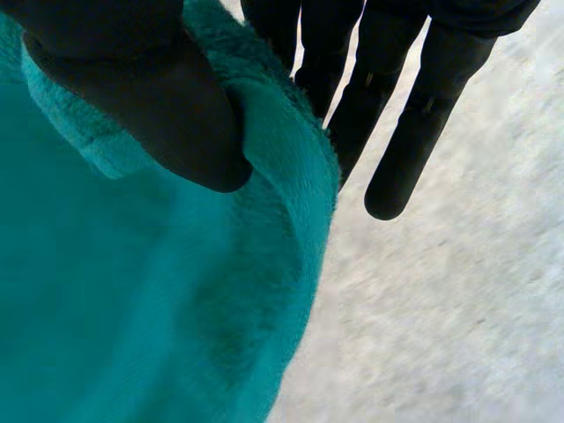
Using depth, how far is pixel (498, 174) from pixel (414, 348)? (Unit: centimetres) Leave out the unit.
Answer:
30.8
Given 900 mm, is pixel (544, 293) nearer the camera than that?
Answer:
yes
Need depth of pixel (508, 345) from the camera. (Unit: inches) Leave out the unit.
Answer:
20.8
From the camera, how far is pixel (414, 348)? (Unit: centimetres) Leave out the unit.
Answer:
53.7
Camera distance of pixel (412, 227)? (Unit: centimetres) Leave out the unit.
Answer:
55.6
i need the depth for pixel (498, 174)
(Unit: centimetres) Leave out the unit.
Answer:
55.3
